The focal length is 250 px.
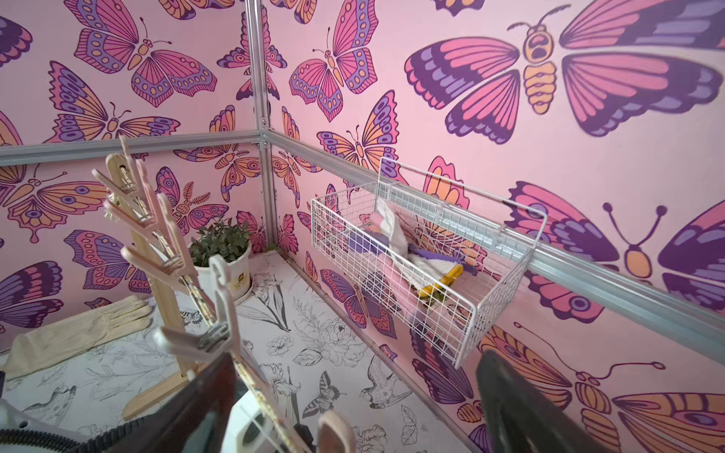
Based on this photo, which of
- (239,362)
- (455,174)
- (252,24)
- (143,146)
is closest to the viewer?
(239,362)

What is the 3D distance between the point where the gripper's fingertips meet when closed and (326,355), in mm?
586

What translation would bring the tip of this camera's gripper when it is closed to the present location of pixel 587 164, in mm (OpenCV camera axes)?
(261, -111, 191)

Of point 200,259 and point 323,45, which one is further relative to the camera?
point 200,259

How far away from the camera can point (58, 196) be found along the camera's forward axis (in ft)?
1.886

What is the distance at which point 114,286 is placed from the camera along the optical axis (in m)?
0.712

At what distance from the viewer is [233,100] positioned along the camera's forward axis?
29.18 inches

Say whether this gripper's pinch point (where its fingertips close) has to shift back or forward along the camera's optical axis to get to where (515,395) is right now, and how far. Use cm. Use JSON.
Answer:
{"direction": "back", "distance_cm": 2.1}

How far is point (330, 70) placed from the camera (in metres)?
0.553

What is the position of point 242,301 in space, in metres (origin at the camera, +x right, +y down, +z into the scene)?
(-0.329, 0.214, 0.737)

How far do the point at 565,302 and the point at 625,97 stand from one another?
230 millimetres

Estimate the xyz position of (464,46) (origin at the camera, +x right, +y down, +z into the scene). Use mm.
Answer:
(150, -226, 350)

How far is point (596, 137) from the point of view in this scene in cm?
27.6

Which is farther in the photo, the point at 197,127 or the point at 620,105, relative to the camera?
the point at 197,127

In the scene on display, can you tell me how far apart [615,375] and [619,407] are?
0.142 feet

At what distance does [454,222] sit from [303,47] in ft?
1.691

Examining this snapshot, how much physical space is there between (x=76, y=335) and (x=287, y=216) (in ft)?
1.890

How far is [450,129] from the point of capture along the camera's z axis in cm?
39.3

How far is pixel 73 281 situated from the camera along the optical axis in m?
0.646

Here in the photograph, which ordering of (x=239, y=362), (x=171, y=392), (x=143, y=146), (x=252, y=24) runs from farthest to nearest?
(x=252, y=24) → (x=143, y=146) → (x=171, y=392) → (x=239, y=362)

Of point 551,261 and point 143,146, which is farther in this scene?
point 143,146

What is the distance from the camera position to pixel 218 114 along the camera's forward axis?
728mm

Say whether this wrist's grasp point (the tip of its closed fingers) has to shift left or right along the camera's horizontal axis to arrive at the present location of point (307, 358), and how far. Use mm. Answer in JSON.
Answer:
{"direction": "left", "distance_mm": 116}

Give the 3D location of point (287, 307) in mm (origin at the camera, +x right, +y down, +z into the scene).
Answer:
(-198, 229, 733)

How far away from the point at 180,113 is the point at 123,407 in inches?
24.71

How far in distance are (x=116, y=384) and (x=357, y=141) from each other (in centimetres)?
68.8

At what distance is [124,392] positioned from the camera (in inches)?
20.28
